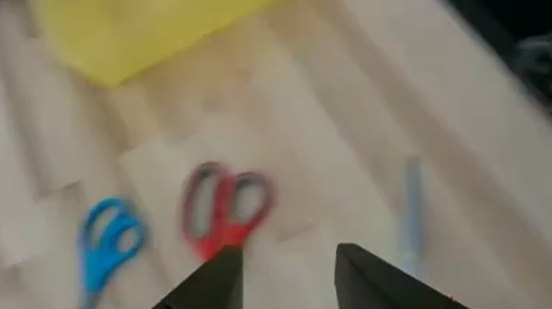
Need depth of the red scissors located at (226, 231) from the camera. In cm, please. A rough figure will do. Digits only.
36
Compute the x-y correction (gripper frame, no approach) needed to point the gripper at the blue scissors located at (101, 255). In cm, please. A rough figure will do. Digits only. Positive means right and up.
(-13, -13)
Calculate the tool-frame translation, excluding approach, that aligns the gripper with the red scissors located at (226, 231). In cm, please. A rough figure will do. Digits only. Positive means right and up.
(-3, -10)
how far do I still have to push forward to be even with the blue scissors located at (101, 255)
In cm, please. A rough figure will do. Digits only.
24
